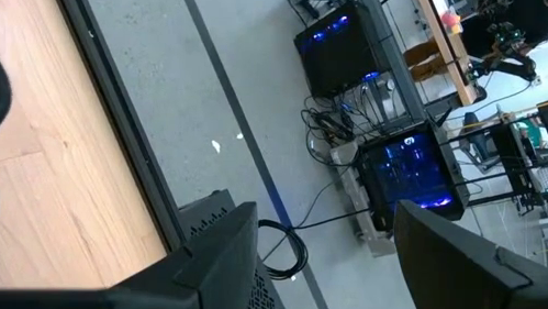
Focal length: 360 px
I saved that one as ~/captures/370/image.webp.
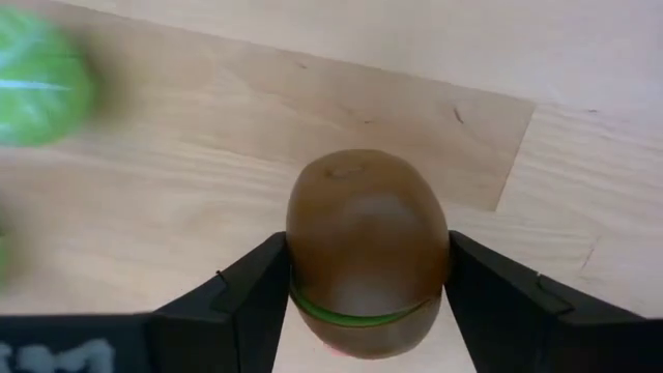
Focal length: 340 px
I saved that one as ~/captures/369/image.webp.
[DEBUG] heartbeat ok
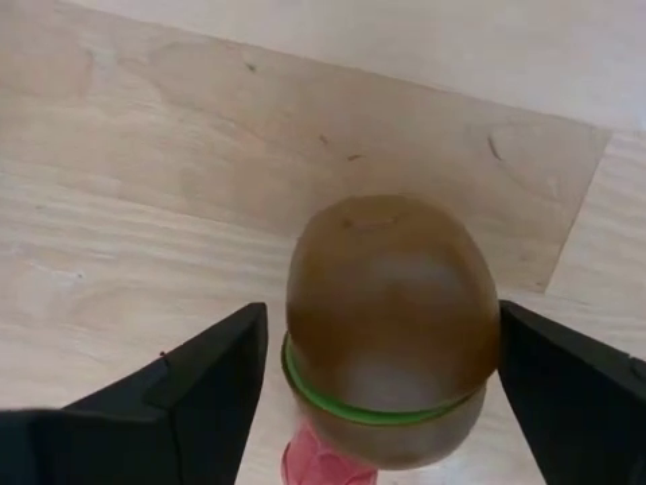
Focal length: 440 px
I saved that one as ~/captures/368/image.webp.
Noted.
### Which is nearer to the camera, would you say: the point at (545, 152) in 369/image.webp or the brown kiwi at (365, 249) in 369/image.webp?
brown kiwi at (365, 249) in 369/image.webp

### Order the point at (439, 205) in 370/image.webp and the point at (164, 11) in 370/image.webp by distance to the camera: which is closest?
point at (164, 11) in 370/image.webp

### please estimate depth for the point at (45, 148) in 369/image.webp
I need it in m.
0.16

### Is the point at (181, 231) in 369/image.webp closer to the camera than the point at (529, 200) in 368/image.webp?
No.

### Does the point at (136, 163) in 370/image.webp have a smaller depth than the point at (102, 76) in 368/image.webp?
No.

